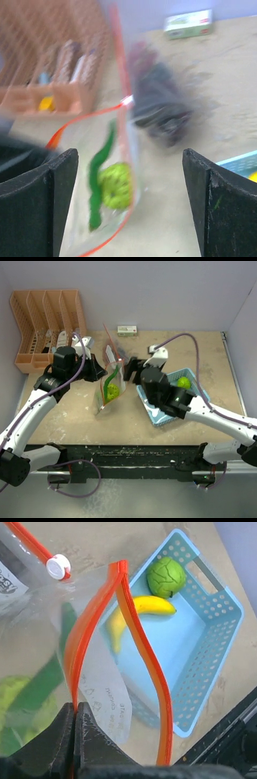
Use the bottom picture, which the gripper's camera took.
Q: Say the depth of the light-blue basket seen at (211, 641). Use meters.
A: 0.562
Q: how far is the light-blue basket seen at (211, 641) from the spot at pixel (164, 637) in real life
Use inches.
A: 3.8
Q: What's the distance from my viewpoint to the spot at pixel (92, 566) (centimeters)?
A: 48.2
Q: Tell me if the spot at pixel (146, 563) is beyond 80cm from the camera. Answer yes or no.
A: No.
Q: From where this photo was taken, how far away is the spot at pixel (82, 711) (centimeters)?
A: 12.1
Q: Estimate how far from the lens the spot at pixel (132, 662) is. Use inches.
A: 18.9
